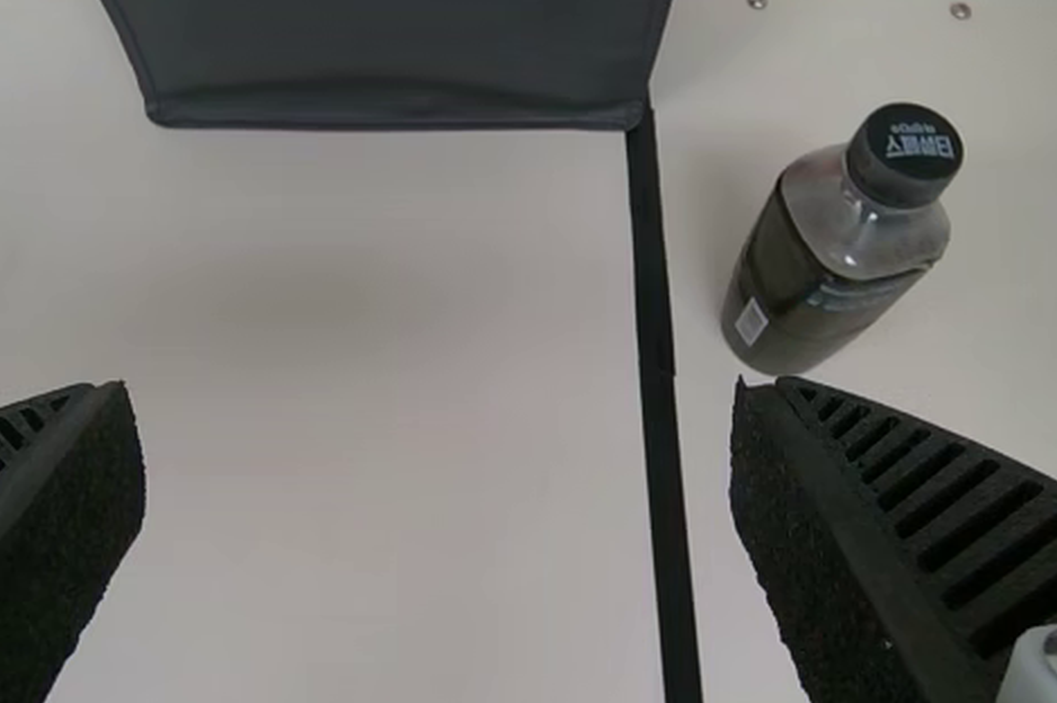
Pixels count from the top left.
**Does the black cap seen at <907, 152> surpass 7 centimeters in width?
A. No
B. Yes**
A

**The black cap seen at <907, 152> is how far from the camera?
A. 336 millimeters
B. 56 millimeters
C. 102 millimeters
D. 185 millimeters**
A

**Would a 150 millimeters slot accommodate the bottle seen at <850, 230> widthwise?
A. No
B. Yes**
B

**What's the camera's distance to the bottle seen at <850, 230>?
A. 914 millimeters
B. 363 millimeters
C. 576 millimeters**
B

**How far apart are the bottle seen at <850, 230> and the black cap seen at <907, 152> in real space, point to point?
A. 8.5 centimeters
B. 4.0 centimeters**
B

